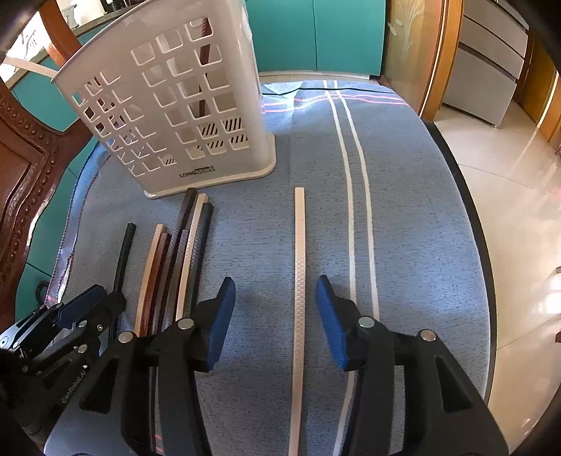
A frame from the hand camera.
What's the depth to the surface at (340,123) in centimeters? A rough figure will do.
18
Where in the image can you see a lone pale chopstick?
(299,245)
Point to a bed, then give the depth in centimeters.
Not visible.
